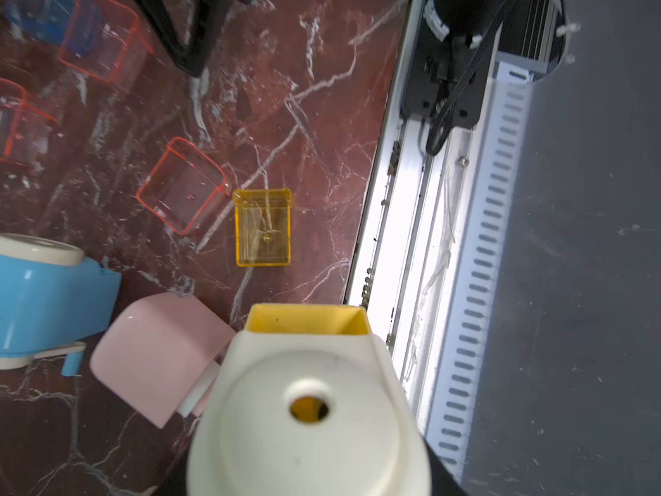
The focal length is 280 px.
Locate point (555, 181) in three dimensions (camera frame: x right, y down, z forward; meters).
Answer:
(0.209, -0.058, 0.279)

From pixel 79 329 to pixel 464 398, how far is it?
32.4 cm

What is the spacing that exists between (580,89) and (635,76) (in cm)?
5.4

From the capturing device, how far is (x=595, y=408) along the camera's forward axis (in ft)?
0.882

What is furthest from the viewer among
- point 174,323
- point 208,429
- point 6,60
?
point 6,60

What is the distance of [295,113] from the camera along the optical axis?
26.2 centimetres

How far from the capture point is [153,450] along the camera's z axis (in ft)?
0.762

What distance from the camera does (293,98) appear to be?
10.34 inches

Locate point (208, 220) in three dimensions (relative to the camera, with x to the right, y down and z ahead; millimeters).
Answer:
(-114, -24, 248)

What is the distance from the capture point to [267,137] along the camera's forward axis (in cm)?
25.8

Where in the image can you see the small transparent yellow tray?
(262, 227)

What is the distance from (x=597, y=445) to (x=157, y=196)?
44.6cm

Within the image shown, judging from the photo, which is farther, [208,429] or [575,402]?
[575,402]

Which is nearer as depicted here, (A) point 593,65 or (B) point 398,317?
(B) point 398,317

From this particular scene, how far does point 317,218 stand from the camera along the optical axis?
25.9 cm

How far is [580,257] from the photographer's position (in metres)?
0.277

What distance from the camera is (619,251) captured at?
0.918ft

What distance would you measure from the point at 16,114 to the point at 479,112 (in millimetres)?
431
